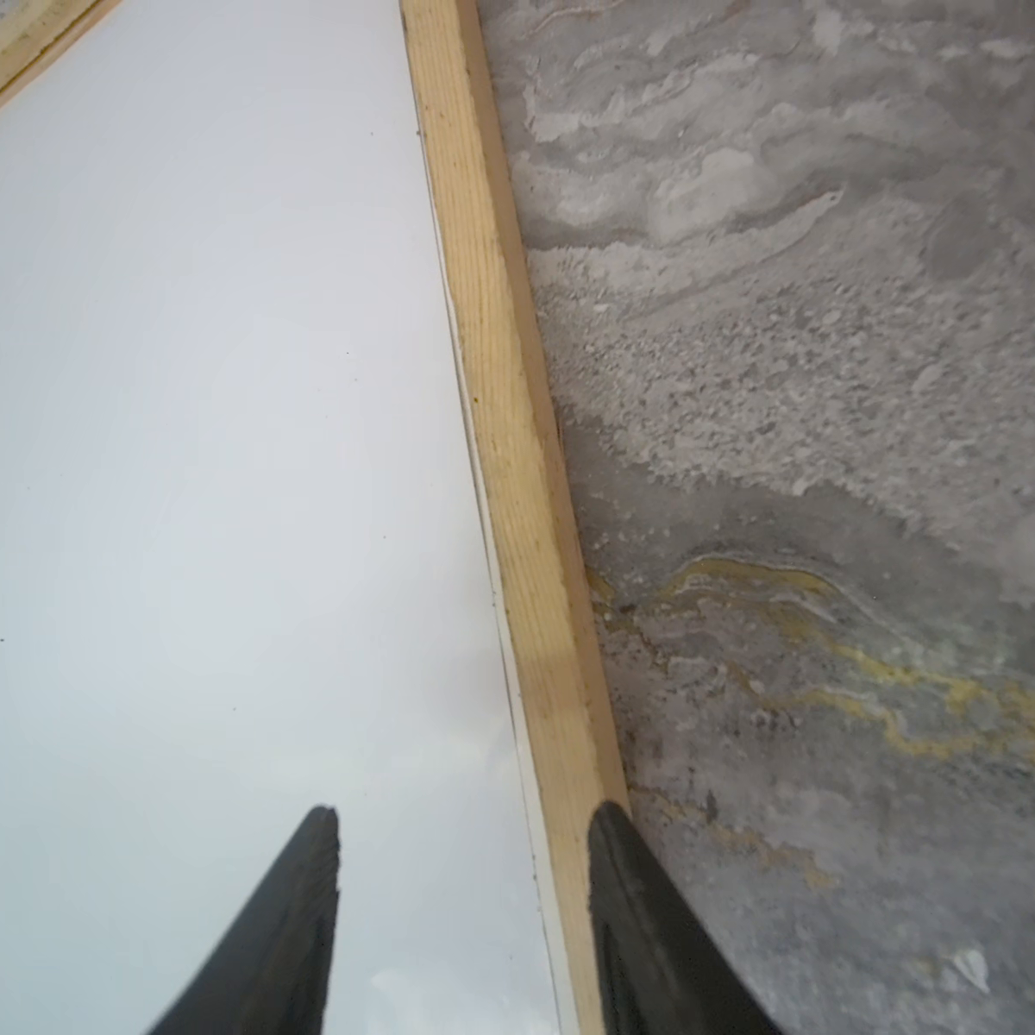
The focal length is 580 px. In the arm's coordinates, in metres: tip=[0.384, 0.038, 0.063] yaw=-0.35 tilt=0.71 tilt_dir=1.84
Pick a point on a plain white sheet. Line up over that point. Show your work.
Plain white sheet: at (166, 537)
Spot straight below the gripper: (532, 766)
Gap right in the image ≈ -0.116 m
Gap up in the image ≈ 0.049 m
Image right, in the arm's axes = (cos(yaw), sin(yaw)) = (cos(-0.35), sin(-0.35)) = (0.939, -0.343)
Image up, in the arm's axes = (-sin(yaw), cos(yaw)) = (0.343, 0.939)
Move = gap right × image right + gap up × image up = -0.116 × (0.939, -0.343) + 0.049 × (0.343, 0.939) = (-0.092, 0.086) m
Target = tip + move = (0.384, 0.038) + (-0.092, 0.086) = (0.292, 0.124) m
Distance to move = √((-0.092)² + 0.086²) = 0.126 m
Lined up already (within 0.02 m)? 0.126 ≥ 0.02, so no
